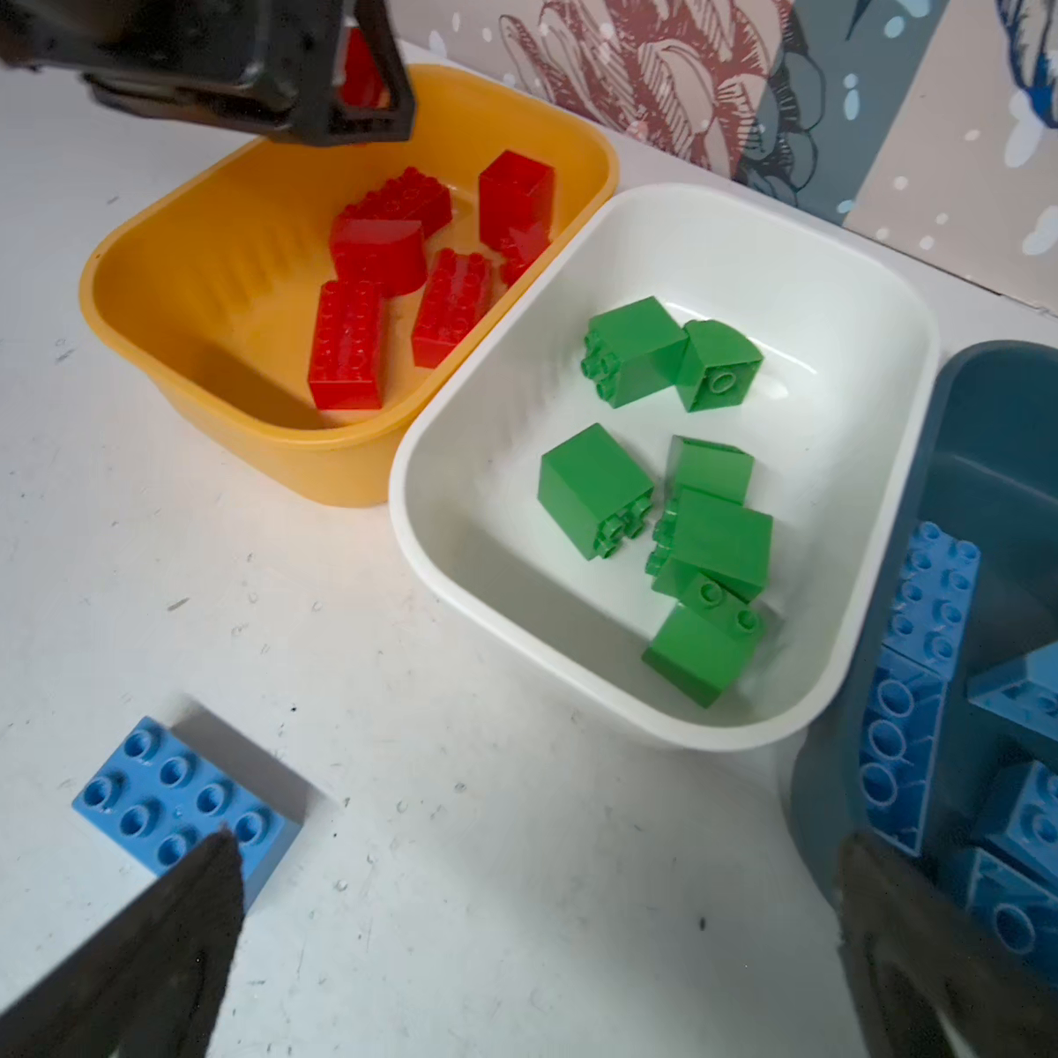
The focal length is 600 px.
- With the origin at the blue brick near (157, 799) and x increasing to the left in the image, is the green brick near (598, 490)'s x coordinate positive or negative?
- negative
- Sweeping sideways from the photo's centre, which direction gets you to the white tub near (827, 420) before you hit the edge, left or right?
- right
- Should a person facing the camera turn left to look at the white tub near (827, 420)?
- yes
- If the blue brick near (157, 799) slid into the green brick near (598, 490), which way would the green brick near (598, 490) get knocked from the camera's view, right or left?
- right
- After mirroring the image top-to-bottom, which would appear higher, the blue brick near (157, 799) or the green brick near (598, 490)?
- the blue brick
